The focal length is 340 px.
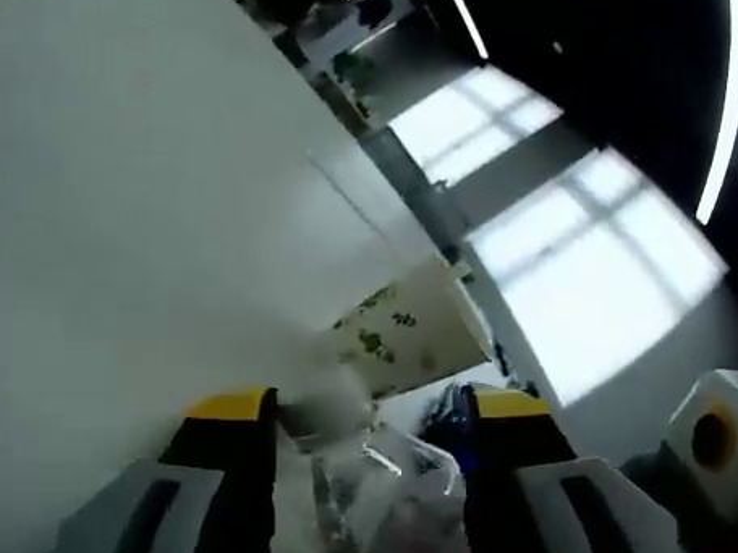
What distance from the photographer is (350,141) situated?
906 millimetres

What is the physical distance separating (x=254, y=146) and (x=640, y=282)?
2.748 meters

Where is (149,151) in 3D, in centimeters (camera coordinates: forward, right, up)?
(13.9, -11.0, 6.1)

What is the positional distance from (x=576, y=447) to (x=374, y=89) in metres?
5.078

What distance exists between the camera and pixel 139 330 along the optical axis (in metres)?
0.095

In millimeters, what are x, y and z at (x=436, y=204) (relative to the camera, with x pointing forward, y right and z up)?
(2460, 498, 524)

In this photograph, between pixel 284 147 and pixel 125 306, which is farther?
pixel 284 147

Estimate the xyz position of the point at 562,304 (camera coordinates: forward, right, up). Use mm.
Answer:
(2277, 1441, -237)

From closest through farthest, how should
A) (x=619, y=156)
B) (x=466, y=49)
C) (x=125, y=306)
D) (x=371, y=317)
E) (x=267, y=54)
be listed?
1. (x=125, y=306)
2. (x=371, y=317)
3. (x=267, y=54)
4. (x=619, y=156)
5. (x=466, y=49)

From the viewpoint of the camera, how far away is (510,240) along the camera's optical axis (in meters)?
2.715

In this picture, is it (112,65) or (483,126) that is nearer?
(112,65)

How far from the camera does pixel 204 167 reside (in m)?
0.180

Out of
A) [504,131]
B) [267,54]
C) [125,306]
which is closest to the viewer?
[125,306]

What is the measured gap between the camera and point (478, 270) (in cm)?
275.3

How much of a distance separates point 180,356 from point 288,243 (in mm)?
137

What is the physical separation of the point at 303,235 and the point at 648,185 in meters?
3.215

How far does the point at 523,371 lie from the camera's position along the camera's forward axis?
2234 mm

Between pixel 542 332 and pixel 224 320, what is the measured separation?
2.552 meters

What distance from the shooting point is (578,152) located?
2.662 metres

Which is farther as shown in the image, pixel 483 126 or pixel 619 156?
pixel 483 126

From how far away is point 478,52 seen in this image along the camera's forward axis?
3.597 metres

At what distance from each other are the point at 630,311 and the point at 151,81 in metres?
2.749

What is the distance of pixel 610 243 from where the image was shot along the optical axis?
222.9 centimetres
